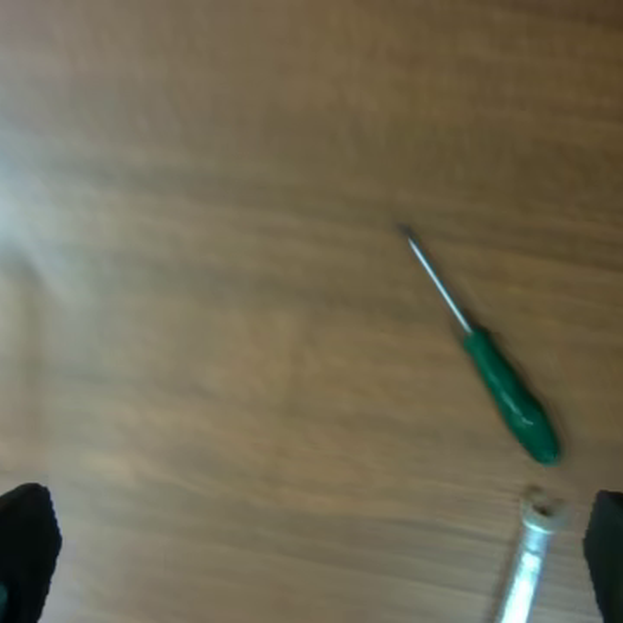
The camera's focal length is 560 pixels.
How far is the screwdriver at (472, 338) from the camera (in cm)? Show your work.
Actual size ≈ 13.9 cm
Opposite edges: (398, 227), (555, 462)
Apparent size = √((555 − 398)² + (462 − 227)²) = 283 px
Depth = focal length × actual size ÷ apparent size = 560 × 13.9 ÷ 283 = 27.5 cm
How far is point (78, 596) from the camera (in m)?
0.29
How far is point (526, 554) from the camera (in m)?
0.28
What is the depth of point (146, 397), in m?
0.29
